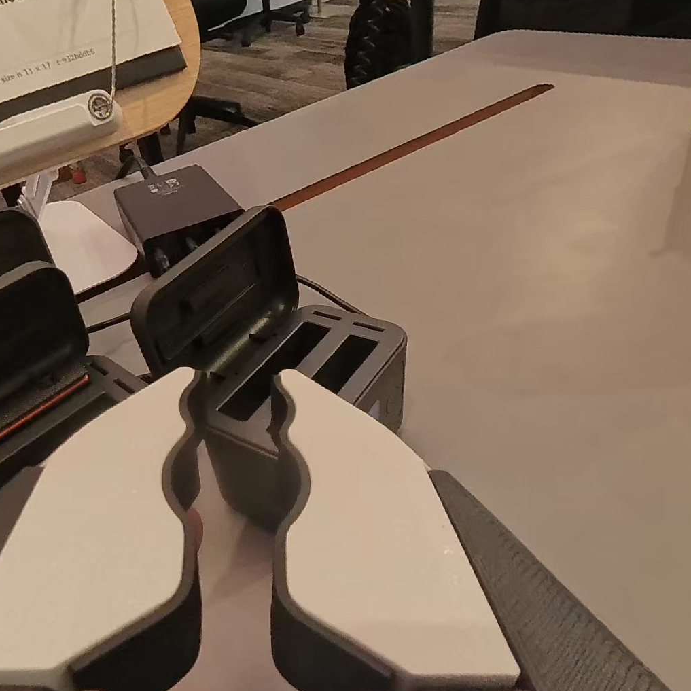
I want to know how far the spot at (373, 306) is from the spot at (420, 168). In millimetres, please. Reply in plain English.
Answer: Taking depth into account, the spot at (373, 306) and the spot at (420, 168) are 181 millimeters apart.
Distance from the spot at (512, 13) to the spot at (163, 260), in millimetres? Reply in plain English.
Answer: The spot at (163, 260) and the spot at (512, 13) are 966 millimeters apart.
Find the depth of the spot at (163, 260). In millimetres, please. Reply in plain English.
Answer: The spot at (163, 260) sits 324 millimeters from the camera.
